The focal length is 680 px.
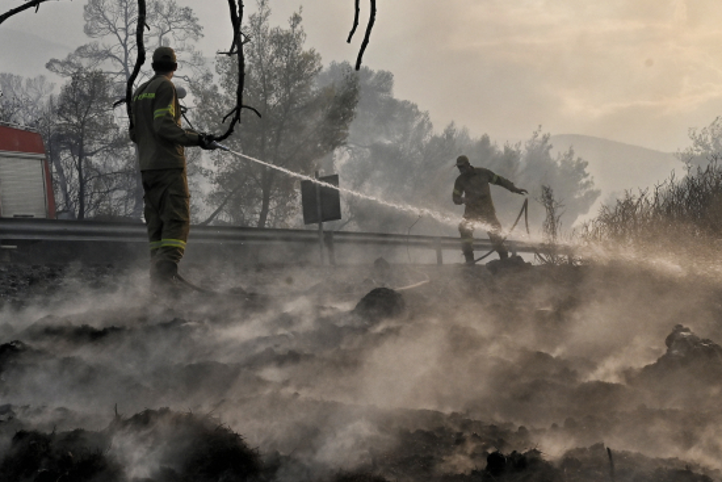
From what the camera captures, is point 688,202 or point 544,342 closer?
point 544,342

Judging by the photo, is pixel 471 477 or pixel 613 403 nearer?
pixel 471 477

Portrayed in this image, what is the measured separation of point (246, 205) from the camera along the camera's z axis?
29.9 meters

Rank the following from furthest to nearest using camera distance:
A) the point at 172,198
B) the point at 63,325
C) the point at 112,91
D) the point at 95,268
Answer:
the point at 112,91
the point at 95,268
the point at 172,198
the point at 63,325

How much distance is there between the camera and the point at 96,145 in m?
29.4

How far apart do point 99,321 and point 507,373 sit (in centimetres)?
262

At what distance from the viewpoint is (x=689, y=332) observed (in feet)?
10.0

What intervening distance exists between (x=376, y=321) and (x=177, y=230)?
92.6 inches

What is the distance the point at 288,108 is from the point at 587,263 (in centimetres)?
2348

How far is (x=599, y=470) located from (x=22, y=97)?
43757 millimetres

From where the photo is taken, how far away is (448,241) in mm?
14092

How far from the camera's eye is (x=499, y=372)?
329 centimetres

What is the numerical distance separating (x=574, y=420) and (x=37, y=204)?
15.5 m

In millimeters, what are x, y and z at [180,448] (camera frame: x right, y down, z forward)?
(-594, 685, 2252)

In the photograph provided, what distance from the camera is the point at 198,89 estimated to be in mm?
29907

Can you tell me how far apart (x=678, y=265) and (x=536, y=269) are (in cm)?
169

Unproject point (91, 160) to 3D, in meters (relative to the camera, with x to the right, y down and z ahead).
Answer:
(-12.37, -3.63, 32.56)

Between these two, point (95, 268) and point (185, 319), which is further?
point (95, 268)

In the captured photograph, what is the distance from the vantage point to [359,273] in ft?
27.9

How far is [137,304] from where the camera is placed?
5.22m

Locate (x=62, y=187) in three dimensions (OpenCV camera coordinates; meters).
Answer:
(-12.74, -2.25, 30.28)

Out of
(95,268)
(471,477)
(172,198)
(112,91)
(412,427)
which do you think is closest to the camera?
(471,477)

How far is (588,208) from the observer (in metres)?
60.0
